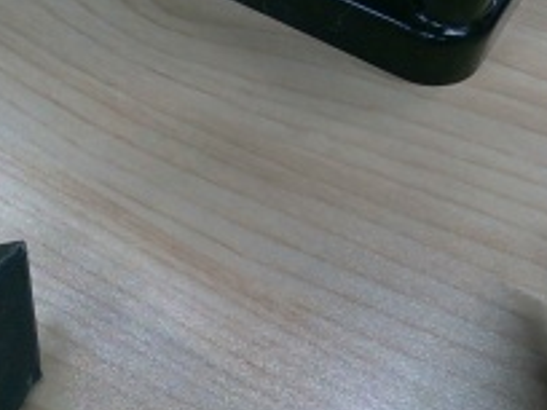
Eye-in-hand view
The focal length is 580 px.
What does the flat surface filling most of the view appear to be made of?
Light-coloured wood
hey which is further back, the point at (172, 363) or the point at (368, 81)
The point at (368, 81)
Is distance camera to the spot @ (406, 30) smaller than 180 mm?
Yes
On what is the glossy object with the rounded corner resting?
On the wood-grained surface
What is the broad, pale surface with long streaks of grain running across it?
A wooden tabletop or similar surface
Distance from the spot @ (406, 30) to the point at (280, 237)?
50 mm
Of the two, the point at (483, 44) and the point at (307, 338), which one is farther back?
The point at (483, 44)
